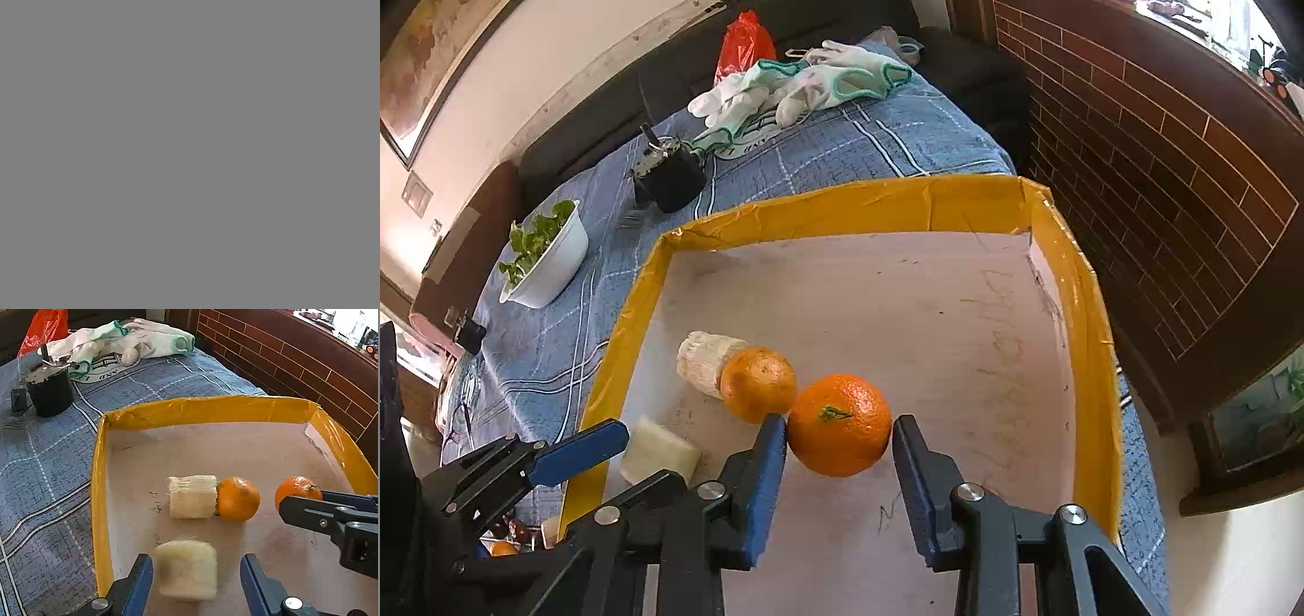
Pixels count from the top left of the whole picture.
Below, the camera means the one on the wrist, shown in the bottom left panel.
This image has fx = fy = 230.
> How long would a straight line from the black cup at 50,389 to the blue plaid tablecloth at 13,487 be? Tell me briefly.
Just about 12.2 cm.
> Checking: how far is the shallow tray at 98,487 from my camera right now? Answer in a sentence.
I'd estimate 13.7 cm.
> Guess how far the black cup at 50,389 is from the lens. Answer in a sentence.
Its depth is about 22.6 cm.
> Depth comparison between point 304,378 and point 146,524: which is farther? Answer in a sentence.
Point 304,378 lies farther out.
> Estimate the camera's range to point 320,482. Answer in a sentence.
That's 19.9 cm.
> distance from camera to the blue plaid tablecloth at 13,487? Tell me briefly.
About 17.2 cm.
> Is point 244,359 less than 50 cm away from where the picture was taken? True or false?
False
